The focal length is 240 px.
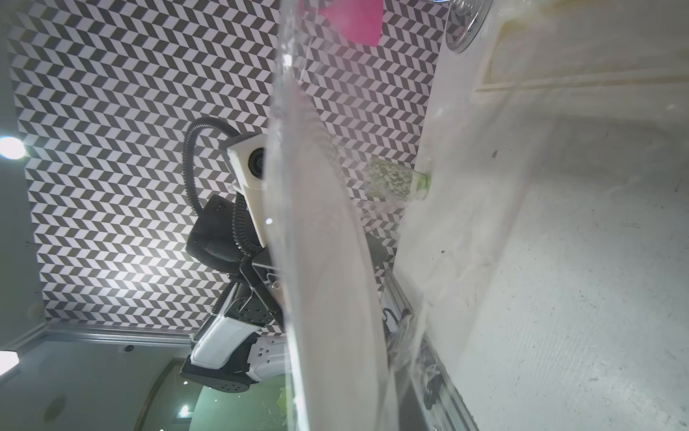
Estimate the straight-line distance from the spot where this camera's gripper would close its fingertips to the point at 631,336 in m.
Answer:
0.21

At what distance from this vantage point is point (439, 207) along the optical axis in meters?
0.45

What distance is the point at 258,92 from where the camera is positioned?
56.5 cm

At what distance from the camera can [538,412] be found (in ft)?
0.73

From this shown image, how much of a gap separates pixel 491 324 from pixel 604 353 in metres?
0.11

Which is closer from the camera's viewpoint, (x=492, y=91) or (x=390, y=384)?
(x=390, y=384)

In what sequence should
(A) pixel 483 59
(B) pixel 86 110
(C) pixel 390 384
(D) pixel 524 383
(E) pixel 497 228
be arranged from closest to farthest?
(C) pixel 390 384, (D) pixel 524 383, (E) pixel 497 228, (A) pixel 483 59, (B) pixel 86 110

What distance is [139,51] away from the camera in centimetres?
49.7

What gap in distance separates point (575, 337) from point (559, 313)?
0.064ft

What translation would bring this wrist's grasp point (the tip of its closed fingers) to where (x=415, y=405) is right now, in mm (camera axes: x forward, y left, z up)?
(298, -107, -234)

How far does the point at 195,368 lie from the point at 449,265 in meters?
0.46

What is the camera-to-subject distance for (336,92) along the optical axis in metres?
0.58

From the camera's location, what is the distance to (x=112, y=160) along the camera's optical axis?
0.54 meters

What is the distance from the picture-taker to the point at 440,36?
0.58 m

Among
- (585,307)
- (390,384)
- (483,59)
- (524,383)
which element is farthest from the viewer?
(483,59)

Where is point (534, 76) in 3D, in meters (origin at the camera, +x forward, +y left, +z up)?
(0.269, -0.207, 0.147)

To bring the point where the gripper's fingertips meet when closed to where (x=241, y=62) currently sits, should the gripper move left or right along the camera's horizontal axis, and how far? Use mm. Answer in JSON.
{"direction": "left", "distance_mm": 242}

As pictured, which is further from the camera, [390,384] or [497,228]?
[497,228]

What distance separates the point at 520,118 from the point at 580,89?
0.06m

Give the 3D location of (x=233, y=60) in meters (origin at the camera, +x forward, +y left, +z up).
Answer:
(0.536, 0.258, 0.326)

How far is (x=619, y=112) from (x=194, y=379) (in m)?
0.62

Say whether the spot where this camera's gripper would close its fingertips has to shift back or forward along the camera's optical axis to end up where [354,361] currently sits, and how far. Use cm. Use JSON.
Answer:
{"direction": "back", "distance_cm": 2.2}

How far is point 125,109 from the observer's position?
520 mm

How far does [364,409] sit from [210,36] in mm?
679

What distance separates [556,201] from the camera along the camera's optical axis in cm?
23.0

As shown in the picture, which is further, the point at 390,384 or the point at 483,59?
the point at 483,59

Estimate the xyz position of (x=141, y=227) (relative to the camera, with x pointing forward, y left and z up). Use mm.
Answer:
(591, 511, -21)
